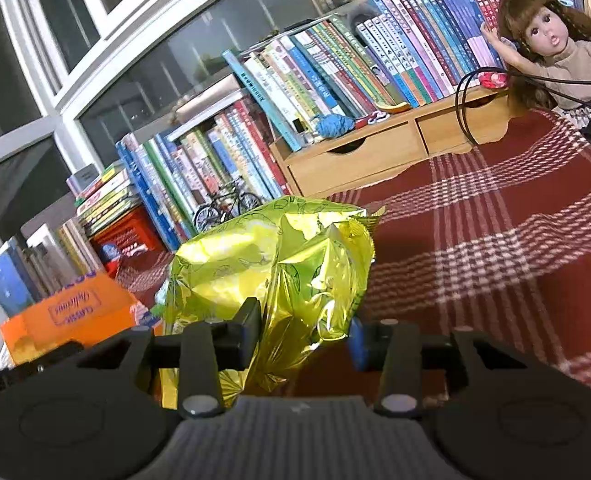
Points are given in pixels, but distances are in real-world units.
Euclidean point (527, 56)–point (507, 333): 385 millimeters
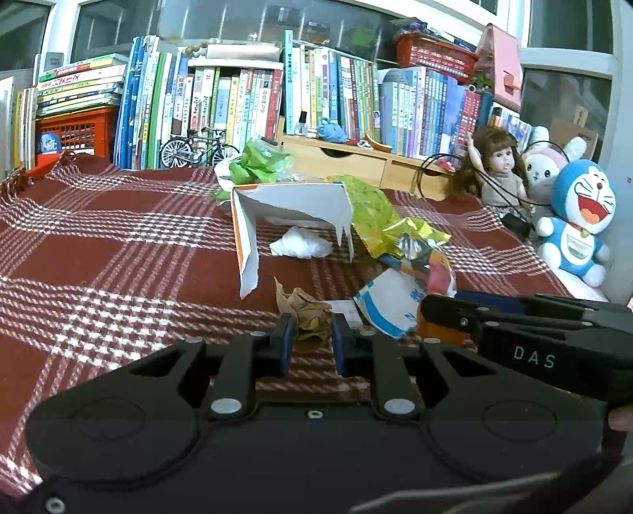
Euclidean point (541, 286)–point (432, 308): 325 millimeters
